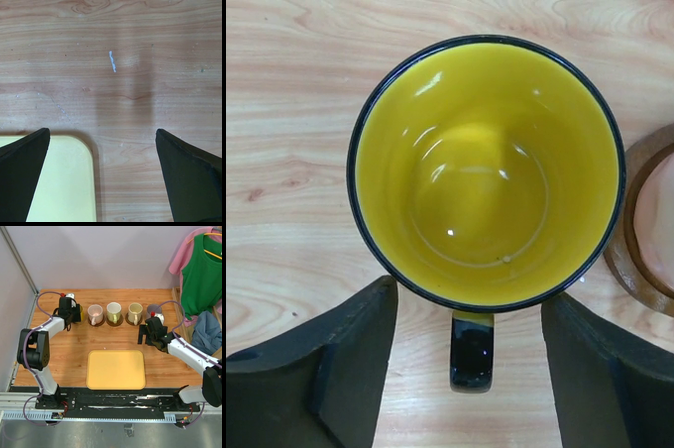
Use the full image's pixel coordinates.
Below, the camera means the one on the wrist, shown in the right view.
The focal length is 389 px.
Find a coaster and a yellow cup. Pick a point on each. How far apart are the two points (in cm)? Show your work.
Coaster: pixel (629, 260), depth ≈ 20.6 cm
Yellow cup: pixel (486, 171), depth ≈ 18.5 cm
Offset in the image plane ≈ 8.9 cm
Depth offset = 20.6 - 18.5 = 2.1 cm
Total distance = √(offset in the image plane² + depth offset²) = √(8.9² + 2.1²) = 9.1 cm
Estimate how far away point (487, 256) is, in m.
0.190
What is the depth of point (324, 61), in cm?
21.2
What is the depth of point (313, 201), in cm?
21.2
